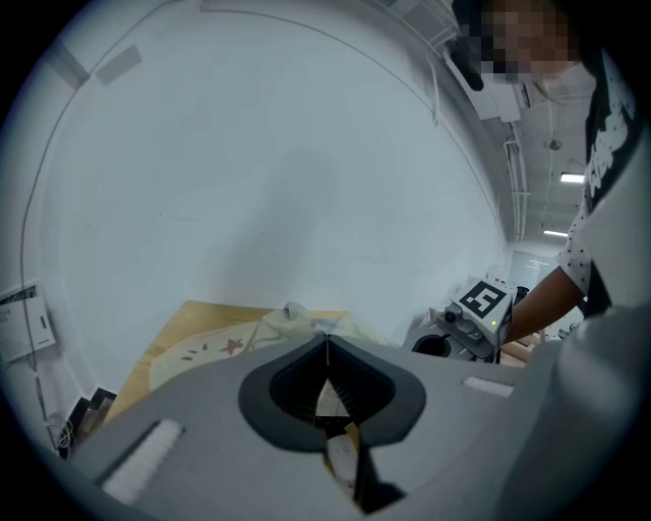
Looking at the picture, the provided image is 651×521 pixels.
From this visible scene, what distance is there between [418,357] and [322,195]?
53.0cm

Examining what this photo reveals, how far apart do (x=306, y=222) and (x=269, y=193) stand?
153 mm

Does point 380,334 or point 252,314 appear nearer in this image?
point 252,314

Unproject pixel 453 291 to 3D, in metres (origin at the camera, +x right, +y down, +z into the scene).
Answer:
(1.146, 0.292, 1.130)

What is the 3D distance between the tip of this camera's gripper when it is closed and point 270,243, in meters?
0.421

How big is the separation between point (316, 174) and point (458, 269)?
138.9 cm

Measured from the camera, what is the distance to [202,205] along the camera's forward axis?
1.201ft

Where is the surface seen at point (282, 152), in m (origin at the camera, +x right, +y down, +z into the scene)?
(-0.141, -0.350, 0.432)

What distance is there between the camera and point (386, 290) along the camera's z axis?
0.725 metres

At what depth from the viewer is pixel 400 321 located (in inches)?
32.90

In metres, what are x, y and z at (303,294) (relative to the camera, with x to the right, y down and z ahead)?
(-0.081, 0.131, 0.554)

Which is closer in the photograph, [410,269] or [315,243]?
[315,243]

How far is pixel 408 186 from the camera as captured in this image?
679mm

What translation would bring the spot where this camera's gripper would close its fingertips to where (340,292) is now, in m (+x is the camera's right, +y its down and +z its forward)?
(0.052, 0.084, 0.507)

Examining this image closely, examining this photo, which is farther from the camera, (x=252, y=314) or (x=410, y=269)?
(x=410, y=269)

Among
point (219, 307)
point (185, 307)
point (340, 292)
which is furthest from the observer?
point (340, 292)

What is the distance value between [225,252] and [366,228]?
1.716 feet

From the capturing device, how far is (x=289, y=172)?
45.5 centimetres

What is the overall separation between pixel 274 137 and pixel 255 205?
23.7cm

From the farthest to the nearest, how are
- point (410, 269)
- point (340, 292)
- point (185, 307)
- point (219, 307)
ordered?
point (410, 269) → point (340, 292) → point (219, 307) → point (185, 307)

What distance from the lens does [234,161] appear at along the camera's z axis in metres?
0.378

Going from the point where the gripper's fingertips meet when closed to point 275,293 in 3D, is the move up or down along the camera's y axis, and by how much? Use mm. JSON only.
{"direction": "down", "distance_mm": 66}

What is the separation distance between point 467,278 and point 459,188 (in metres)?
0.935

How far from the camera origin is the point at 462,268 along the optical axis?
3.763 ft

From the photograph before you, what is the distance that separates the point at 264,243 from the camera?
18.37 inches

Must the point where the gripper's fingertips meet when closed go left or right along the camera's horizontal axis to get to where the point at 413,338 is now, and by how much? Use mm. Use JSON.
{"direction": "right", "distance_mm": 126}

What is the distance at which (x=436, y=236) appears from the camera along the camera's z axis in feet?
2.781
